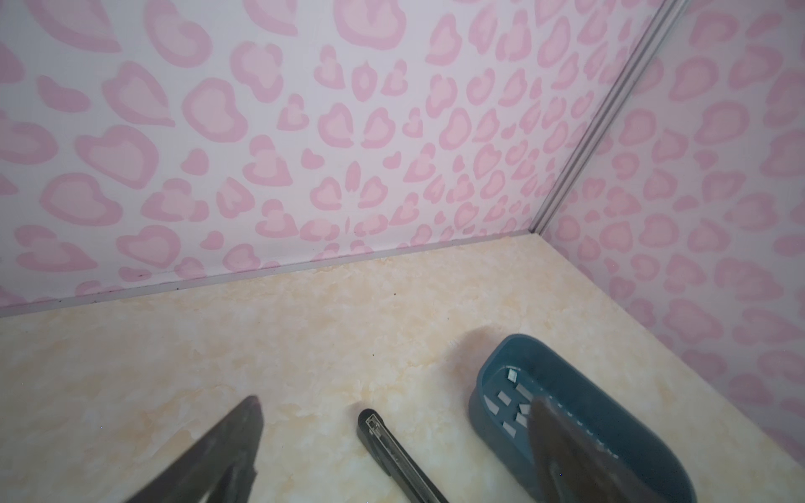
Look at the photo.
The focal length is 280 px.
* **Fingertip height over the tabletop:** 0.288m
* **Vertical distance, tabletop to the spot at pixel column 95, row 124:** 0.221m
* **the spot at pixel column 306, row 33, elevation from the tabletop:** 0.338m
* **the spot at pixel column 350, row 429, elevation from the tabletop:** 0.000m
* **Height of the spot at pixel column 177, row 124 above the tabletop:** 0.225m
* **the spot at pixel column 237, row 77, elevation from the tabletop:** 0.282m
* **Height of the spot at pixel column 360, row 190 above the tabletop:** 0.129m
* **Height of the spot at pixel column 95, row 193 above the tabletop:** 0.140m
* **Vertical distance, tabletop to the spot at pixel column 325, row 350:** 0.000m
